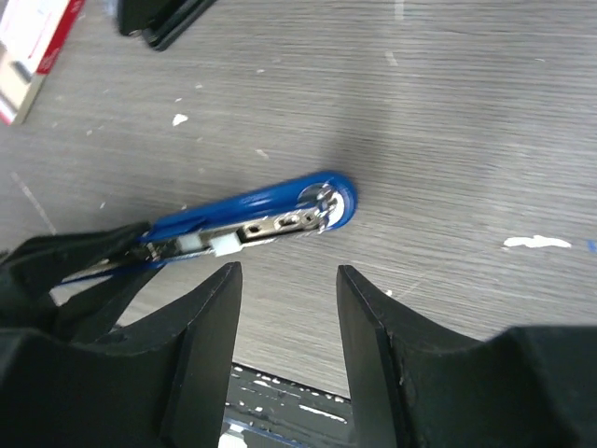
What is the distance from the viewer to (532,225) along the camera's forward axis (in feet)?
0.67

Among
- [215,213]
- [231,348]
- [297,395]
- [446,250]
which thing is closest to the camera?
[231,348]

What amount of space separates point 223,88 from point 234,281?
0.15m

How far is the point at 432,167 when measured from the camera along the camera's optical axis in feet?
0.69

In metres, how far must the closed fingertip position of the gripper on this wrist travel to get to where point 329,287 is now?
0.11

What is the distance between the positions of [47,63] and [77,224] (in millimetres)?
127

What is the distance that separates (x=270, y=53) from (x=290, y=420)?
281 millimetres

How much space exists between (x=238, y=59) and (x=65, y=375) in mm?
221

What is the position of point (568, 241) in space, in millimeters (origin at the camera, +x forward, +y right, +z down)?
(201, 152, 7)

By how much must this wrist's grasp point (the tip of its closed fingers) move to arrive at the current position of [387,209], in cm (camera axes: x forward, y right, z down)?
(7.7, 6.0, -2.9)

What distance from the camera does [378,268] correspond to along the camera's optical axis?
0.24m

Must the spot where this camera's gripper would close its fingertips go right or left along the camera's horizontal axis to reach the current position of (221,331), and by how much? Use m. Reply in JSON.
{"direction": "left", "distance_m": 0.019}

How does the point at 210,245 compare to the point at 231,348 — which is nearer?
the point at 231,348

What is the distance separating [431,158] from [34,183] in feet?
1.06

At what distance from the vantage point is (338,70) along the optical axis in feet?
0.69

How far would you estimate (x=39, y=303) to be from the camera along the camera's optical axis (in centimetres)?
18.8

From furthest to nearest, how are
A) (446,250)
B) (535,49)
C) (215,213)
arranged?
1. (215,213)
2. (446,250)
3. (535,49)

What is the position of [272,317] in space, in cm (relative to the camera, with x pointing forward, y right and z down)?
(27.9, -1.6, 6.8)

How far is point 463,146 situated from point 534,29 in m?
0.06

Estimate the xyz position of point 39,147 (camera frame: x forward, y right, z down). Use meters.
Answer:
(0.300, -0.210, -0.066)

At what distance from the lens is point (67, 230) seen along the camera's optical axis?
0.32 m

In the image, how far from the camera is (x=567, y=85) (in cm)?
17.9

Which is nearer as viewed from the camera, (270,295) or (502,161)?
(502,161)

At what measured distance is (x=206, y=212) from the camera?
0.26 meters

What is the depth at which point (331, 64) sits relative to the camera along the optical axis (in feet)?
0.69

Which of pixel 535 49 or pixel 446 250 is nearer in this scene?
pixel 535 49

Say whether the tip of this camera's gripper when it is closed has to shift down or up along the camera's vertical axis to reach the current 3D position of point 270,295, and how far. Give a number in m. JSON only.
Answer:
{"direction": "down", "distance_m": 0.032}
